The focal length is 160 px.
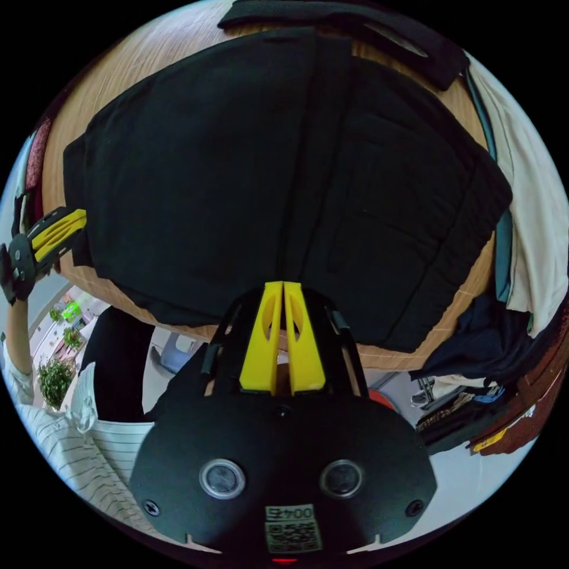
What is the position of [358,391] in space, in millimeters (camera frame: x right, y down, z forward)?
(30, 42, 56)

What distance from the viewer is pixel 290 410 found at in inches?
1.78

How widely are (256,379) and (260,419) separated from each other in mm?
19

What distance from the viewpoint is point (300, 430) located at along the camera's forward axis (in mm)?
39

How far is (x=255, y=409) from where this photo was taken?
0.045 metres

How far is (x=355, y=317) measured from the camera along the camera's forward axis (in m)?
0.207

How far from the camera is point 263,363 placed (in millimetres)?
65

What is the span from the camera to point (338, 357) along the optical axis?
0.068m

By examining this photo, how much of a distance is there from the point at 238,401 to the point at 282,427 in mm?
17

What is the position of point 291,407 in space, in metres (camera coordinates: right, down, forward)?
(0.002, 0.039, 0.046)

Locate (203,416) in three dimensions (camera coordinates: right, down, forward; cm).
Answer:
(-2.8, 4.3, 4.1)

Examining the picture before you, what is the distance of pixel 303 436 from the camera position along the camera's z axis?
0.038m

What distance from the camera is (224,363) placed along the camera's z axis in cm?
6.5

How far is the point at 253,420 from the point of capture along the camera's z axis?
0.137 ft

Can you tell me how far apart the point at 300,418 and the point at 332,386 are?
0.81 inches
